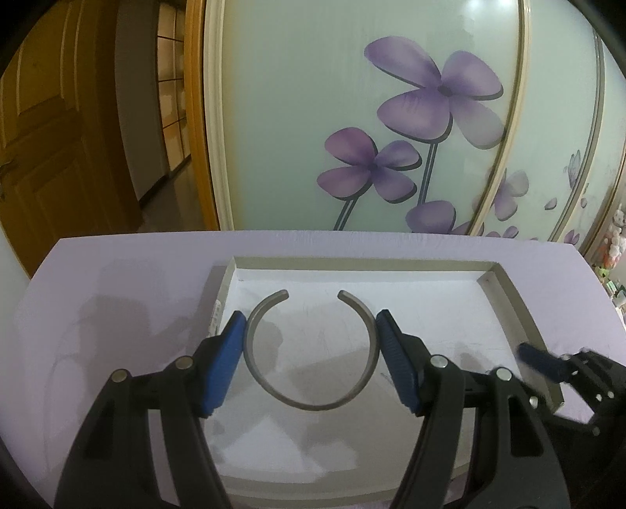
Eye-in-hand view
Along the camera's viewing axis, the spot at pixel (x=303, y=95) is 44 cm out.
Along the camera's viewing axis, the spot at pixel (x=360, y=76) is 41 cm out.
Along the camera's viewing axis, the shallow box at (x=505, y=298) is 20 cm out.
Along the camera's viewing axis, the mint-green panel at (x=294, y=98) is 44 cm out.
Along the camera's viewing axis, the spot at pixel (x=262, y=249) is 26 cm out.
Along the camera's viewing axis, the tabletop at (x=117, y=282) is 20 cm out.
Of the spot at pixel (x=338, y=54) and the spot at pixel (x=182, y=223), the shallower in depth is the spot at pixel (x=338, y=54).
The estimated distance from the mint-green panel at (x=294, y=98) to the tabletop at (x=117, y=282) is 48 cm.
